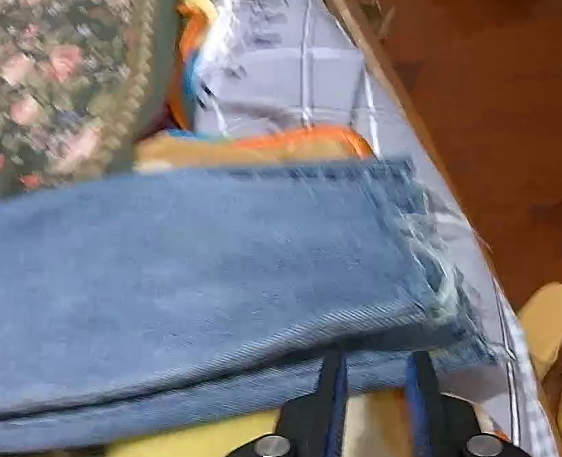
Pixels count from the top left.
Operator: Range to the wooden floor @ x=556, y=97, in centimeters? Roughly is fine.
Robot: Depth: 83 centimeters.
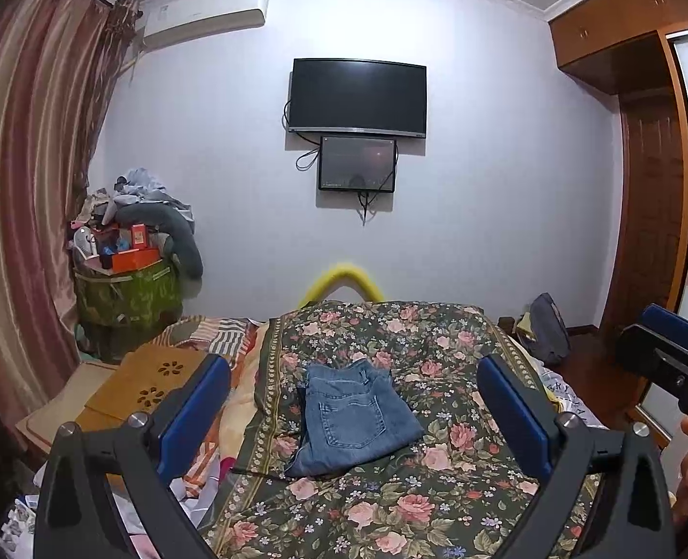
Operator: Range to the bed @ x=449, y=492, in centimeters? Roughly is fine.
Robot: Depth: 32 centimeters.
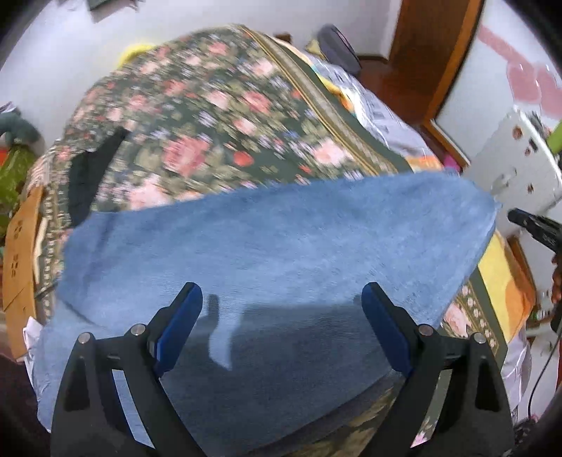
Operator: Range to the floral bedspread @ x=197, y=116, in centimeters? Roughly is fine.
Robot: Depth: 27 centimeters.
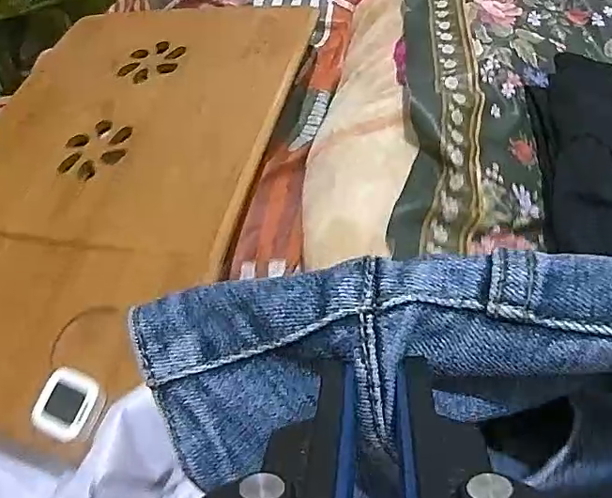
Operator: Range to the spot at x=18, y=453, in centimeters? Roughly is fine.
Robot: Depth: 42 centimeters.
